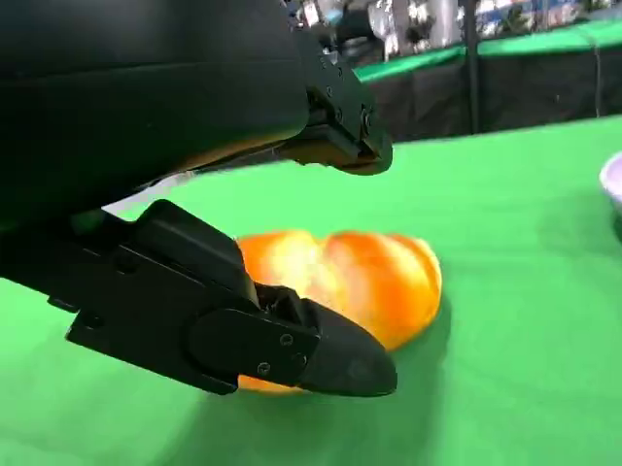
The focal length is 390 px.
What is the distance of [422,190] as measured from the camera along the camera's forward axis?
32.7cm

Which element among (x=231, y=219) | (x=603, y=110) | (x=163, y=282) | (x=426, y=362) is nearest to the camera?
(x=163, y=282)

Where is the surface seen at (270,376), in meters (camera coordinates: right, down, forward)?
(-0.010, 0.033, 0.088)

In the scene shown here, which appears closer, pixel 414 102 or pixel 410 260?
pixel 410 260

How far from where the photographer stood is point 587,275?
0.533 feet

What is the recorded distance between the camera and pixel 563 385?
11.6cm

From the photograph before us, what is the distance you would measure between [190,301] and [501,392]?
0.329 feet

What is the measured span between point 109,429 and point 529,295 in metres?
0.18

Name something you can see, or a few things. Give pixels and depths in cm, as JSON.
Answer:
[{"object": "bread", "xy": [360, 276], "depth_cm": 13.8}]

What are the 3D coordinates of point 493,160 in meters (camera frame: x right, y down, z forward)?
(0.169, -0.071, 0.363)

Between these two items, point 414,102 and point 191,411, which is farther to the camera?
point 414,102

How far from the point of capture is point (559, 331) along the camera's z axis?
0.14 meters

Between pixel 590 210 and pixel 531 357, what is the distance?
0.14m

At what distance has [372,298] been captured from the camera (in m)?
0.14

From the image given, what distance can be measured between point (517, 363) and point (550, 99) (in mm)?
847

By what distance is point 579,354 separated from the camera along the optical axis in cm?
12.5

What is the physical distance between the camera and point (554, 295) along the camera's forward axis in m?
0.16

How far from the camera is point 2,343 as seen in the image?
0.782ft
